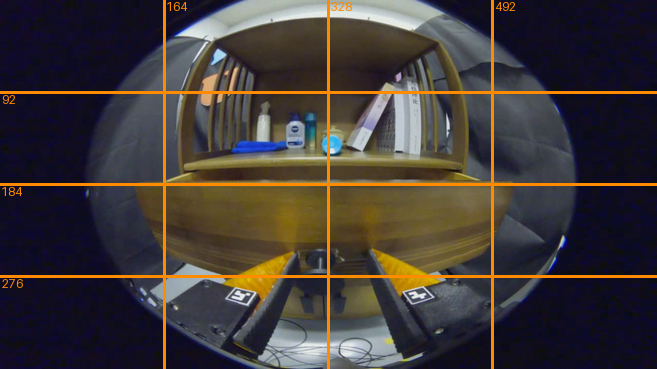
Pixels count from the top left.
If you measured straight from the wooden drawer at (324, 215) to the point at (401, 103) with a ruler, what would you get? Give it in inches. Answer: 17.1 inches.
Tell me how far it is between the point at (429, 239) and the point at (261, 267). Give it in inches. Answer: 6.5 inches.
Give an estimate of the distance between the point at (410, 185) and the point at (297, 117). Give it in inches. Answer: 19.1 inches.
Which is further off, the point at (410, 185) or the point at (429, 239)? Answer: The point at (429, 239).
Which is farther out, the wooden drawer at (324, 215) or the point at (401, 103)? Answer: The point at (401, 103).
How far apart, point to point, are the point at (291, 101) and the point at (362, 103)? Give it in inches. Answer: 10.1 inches.
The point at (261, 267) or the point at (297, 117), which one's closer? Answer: The point at (261, 267).
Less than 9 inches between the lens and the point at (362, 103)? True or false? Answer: False.
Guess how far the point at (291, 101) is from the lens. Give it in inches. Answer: 19.9 inches.
